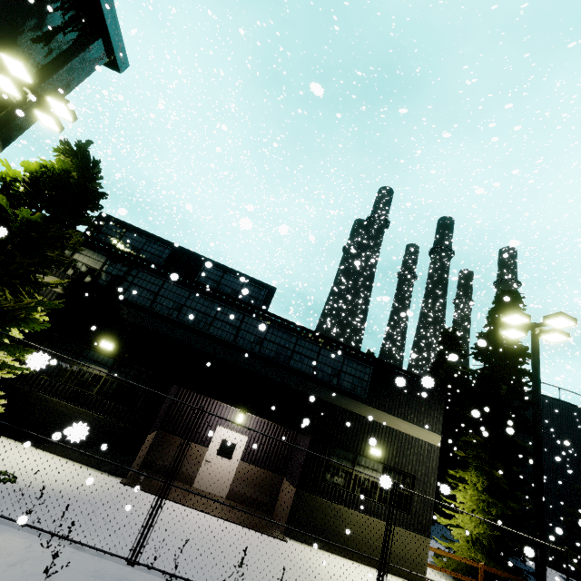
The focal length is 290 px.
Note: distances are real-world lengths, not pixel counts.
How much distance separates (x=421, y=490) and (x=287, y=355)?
808cm

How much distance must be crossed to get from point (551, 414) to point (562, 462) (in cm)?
354

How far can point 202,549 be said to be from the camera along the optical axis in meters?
7.50

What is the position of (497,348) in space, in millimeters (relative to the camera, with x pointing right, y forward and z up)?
(15854, 22203, -4406)

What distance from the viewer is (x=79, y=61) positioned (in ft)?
39.5

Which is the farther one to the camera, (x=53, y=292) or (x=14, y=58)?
(x=53, y=292)

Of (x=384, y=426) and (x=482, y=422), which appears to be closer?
(x=384, y=426)

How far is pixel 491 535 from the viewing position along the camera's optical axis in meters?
13.9

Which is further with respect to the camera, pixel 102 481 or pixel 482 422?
pixel 482 422

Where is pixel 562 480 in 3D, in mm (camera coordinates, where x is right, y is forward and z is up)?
(20942, 22375, -14649)

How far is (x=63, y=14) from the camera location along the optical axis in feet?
36.5

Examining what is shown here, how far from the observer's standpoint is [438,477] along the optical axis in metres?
20.8

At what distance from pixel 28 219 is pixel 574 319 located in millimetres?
17614

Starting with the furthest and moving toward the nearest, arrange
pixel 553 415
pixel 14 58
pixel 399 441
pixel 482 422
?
1. pixel 553 415
2. pixel 482 422
3. pixel 399 441
4. pixel 14 58

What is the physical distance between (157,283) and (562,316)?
15.7 meters

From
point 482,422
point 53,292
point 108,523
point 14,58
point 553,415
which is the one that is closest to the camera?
point 108,523

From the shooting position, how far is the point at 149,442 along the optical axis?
11812 mm

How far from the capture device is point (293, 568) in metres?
8.43

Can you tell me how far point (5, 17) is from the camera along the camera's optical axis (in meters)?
9.52

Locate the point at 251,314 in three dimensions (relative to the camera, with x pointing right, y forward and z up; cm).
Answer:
(-182, 1338, -111)

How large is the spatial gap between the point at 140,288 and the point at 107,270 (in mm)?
1606

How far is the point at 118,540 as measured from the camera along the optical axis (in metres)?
6.46

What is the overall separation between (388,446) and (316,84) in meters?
14.0
